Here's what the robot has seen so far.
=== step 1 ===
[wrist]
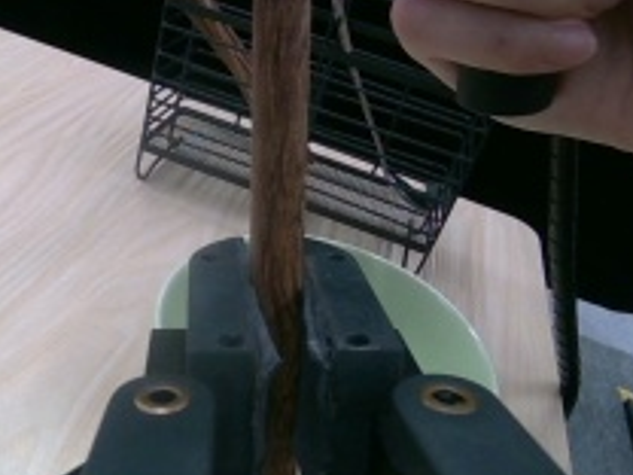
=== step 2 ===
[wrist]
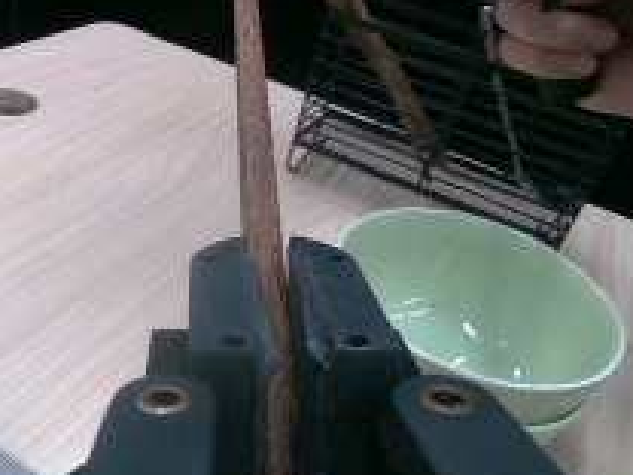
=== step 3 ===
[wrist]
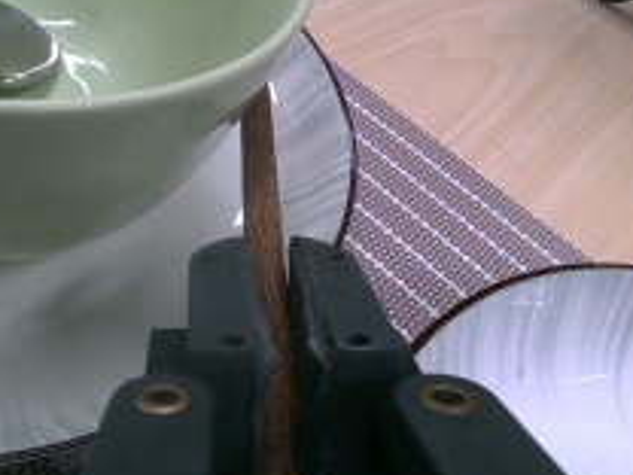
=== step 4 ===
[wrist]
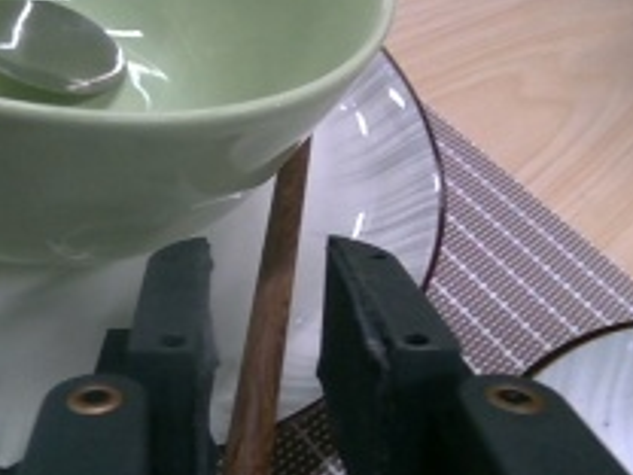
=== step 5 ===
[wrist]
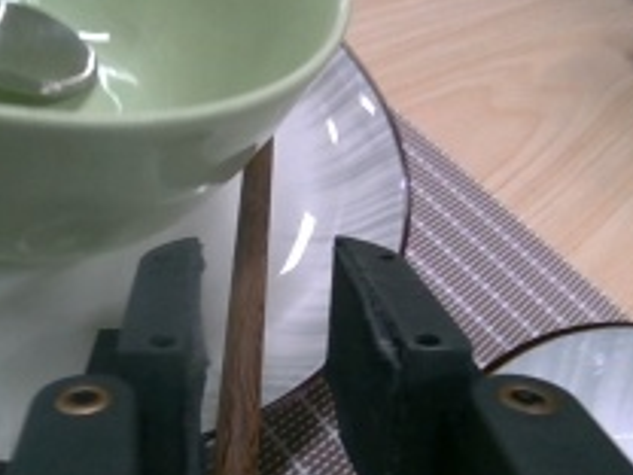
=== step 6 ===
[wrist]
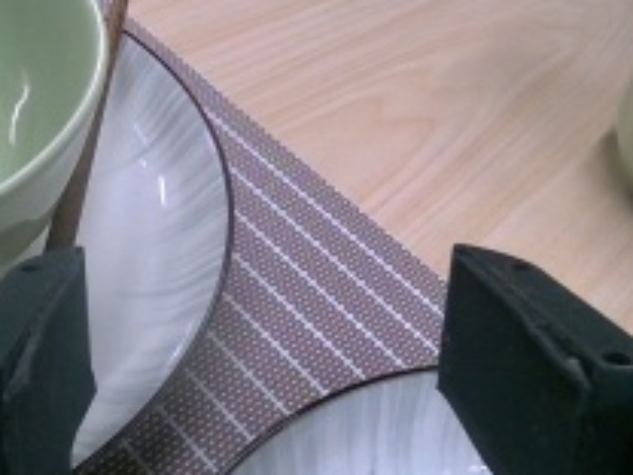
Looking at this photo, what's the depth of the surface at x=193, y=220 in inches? 6.8
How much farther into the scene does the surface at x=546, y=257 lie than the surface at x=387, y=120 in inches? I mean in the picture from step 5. 1.7
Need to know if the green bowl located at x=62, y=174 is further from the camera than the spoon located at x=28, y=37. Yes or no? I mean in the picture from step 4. no
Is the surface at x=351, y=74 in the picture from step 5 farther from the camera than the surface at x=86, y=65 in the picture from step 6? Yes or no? yes
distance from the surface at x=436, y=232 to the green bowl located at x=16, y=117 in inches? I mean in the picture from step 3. 5.8
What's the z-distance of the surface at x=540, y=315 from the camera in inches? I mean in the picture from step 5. 8.3
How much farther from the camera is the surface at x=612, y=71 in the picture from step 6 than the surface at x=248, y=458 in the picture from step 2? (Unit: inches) 10.9
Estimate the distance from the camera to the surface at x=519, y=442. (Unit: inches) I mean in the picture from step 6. 3.4
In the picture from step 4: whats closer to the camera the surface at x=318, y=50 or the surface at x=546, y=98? surface at x=318, y=50
